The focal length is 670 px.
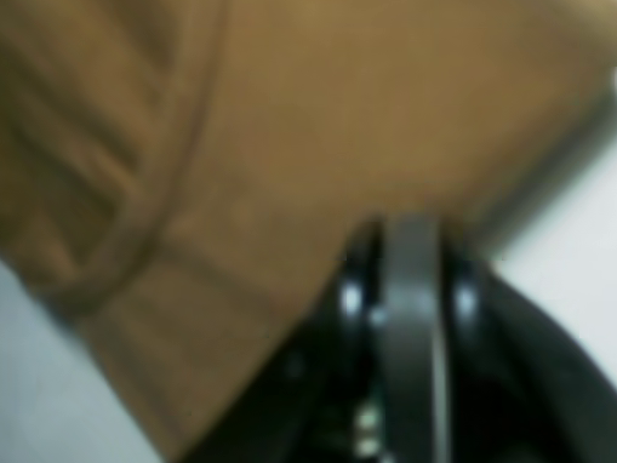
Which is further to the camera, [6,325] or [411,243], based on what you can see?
[6,325]

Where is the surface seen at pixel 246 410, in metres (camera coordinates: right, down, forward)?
(-0.007, 0.021, 0.077)

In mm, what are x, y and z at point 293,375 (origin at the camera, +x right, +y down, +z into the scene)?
(-2, 18, 82)

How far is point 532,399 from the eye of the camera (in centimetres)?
7.4

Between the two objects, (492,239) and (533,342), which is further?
(492,239)

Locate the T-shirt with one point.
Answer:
(279, 92)

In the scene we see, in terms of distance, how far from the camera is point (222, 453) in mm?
70

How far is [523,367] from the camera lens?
0.08 m

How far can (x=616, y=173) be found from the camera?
152mm

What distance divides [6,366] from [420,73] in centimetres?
18.5

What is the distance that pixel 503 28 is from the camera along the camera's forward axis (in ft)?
0.50

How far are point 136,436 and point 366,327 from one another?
0.15m

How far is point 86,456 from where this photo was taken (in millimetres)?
233

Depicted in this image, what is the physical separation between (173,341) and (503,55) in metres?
0.12

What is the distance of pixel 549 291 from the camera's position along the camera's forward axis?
157mm

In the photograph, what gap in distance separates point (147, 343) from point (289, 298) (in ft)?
0.17

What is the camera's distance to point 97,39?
0.19m

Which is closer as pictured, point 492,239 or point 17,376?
point 492,239
